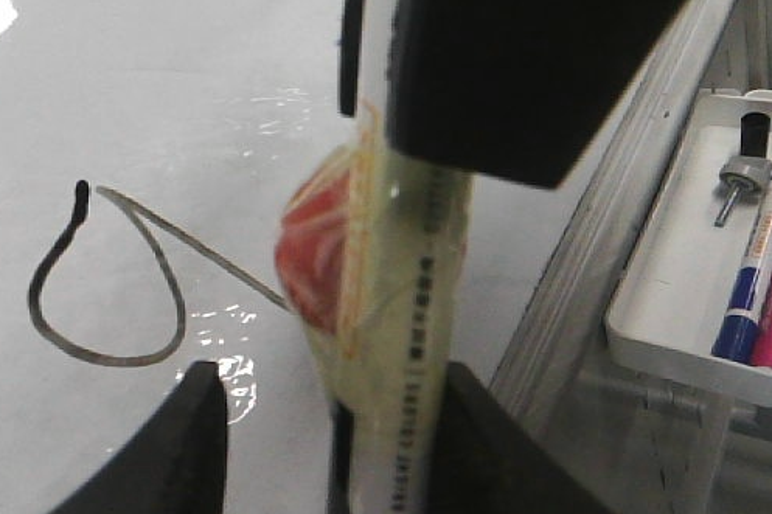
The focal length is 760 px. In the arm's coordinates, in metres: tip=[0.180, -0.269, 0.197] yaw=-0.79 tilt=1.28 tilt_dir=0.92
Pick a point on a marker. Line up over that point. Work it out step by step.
Marker: pixel (740, 326)
Where the gripper would land: (323, 416)
Error right in the picture ≈ 0.120 m
Error up in the picture ≈ 0.192 m
Picture right, in the arm's axes = (cos(yaw), sin(yaw)) = (cos(-0.79), sin(-0.79)) = (0.704, -0.710)
Picture up, in the arm's axes = (-sin(yaw), cos(yaw)) = (0.710, 0.704)
Move = error right · picture right + error up · picture up = 0.120 · (0.704, -0.710) + 0.192 · (0.710, 0.704) = (0.221, 0.050) m
Goal = tip + move = (0.180, -0.269) + (0.221, 0.050) = (0.401, -0.219) m
Length of the move = √(0.221² + 0.050²) = 0.227 m
Lined up before moving (within 0.02 m)? 0.227 ≥ 0.02, so no
